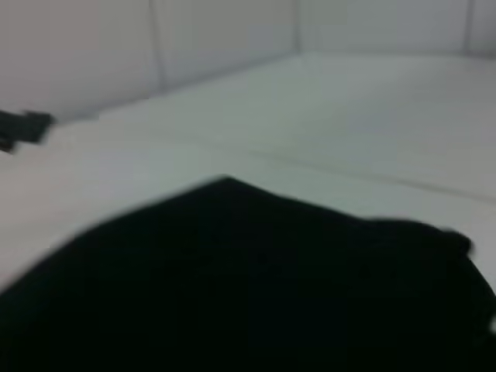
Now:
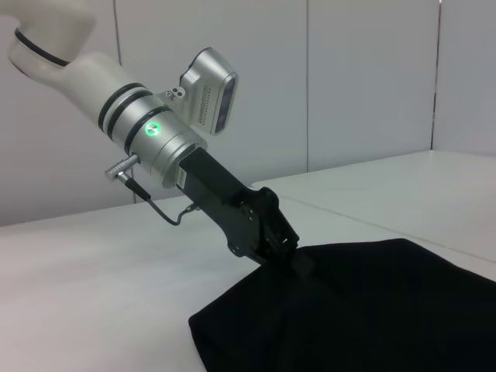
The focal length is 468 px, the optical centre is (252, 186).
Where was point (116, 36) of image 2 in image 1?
out of view
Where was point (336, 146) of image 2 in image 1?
[203, 69]
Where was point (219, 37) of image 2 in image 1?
out of view
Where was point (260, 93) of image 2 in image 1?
[98, 13]
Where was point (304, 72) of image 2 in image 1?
out of view
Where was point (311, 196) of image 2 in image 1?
[174, 131]
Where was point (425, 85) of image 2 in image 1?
out of view
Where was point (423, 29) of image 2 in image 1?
out of view
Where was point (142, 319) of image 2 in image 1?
out of view
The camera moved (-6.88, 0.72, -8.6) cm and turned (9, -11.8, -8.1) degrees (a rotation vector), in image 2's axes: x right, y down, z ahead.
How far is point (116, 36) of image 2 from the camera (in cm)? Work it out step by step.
Same point in image 1: out of view, so can't triangulate
Depth by eye ~ 81.7 cm
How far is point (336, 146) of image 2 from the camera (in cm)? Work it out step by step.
Same point in image 1: (203, 69)
Lens distortion: small
Corrected for the turn = (203, 69) rotated by (-9, 11.8, 8.1) degrees = (311, 146)
Disparity in x = 311 - 336 = -25 px
Pixels from centre = 311 - 252 = 59 px
Depth = (focal length * move right - pixels from centre * move ahead) / disparity = (468 * (-6.88) - 59 * (-8.6)) / (-25) = (-3219.84 - (-507.4)) / (-25) = -2712.44 / (-25) = 108.5 cm
